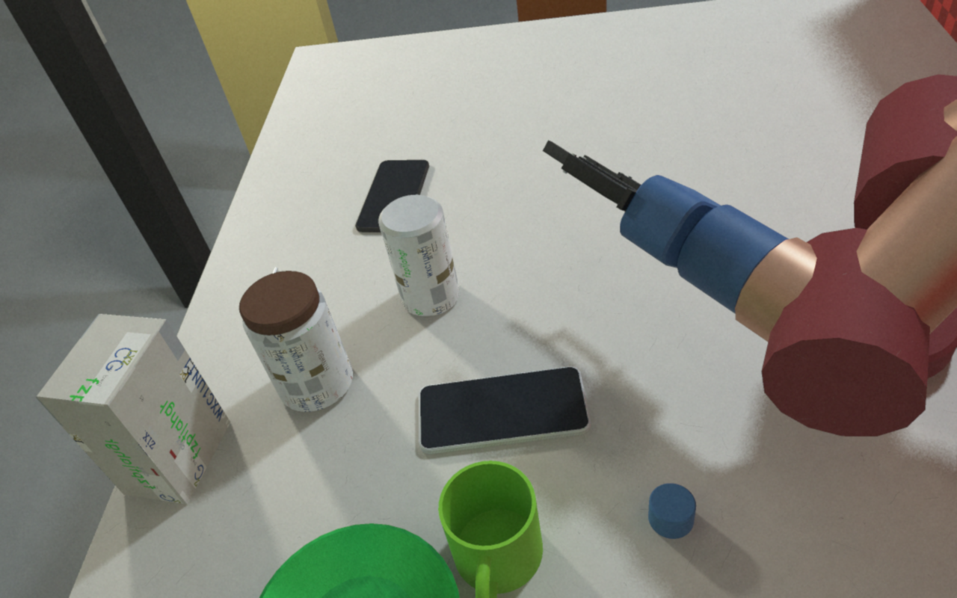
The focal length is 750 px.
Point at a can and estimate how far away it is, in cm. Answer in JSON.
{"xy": [420, 254], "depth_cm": 75.5}
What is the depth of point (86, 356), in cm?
62.8
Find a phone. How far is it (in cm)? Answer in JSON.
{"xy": [390, 188], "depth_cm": 98.4}
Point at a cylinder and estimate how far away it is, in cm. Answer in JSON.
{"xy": [671, 510], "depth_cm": 60.0}
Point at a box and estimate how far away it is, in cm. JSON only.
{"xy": [137, 407], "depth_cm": 62.0}
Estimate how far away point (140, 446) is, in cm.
62.7
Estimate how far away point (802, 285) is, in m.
0.54
